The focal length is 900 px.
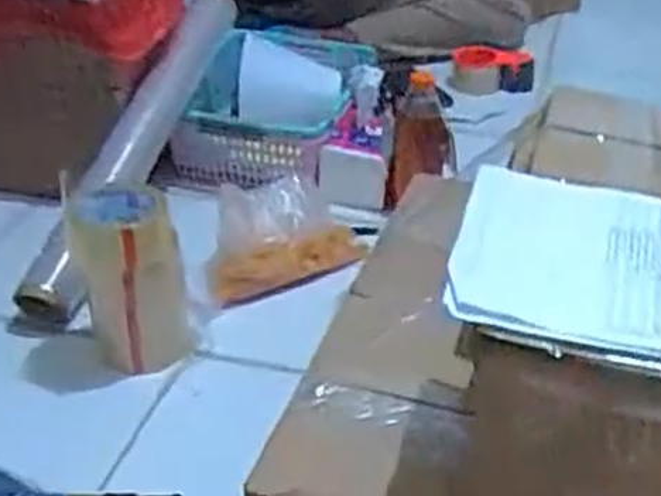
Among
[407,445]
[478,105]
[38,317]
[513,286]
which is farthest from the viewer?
[478,105]

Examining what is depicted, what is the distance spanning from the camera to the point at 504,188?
61.5 centimetres

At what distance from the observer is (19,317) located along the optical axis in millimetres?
1074

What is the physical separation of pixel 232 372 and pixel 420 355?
1.083ft

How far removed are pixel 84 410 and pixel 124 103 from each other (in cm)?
42.8

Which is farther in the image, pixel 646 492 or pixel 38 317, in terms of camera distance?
pixel 38 317

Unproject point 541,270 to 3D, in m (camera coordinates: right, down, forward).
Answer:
(0.130, 0.014, 0.538)

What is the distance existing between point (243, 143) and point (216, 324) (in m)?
0.316

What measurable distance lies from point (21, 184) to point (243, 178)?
31.6 centimetres

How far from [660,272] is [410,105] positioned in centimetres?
67.9

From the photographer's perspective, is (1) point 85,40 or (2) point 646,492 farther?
(1) point 85,40

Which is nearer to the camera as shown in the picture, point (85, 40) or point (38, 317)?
point (38, 317)

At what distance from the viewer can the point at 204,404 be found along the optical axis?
98.8 cm

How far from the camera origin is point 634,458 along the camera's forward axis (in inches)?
20.61

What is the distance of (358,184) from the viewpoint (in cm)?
124.2

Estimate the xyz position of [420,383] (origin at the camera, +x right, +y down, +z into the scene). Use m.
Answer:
(0.072, 0.108, 0.707)

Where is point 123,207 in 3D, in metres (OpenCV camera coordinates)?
(-0.209, -0.042, 0.956)

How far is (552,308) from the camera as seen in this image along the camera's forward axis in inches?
20.15

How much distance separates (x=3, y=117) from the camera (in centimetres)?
131.4

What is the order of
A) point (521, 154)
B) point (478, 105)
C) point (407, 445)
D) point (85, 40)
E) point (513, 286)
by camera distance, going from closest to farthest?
1. point (513, 286)
2. point (407, 445)
3. point (521, 154)
4. point (85, 40)
5. point (478, 105)

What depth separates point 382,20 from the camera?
5.509ft

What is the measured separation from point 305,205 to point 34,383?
0.370 meters

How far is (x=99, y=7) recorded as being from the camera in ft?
3.765
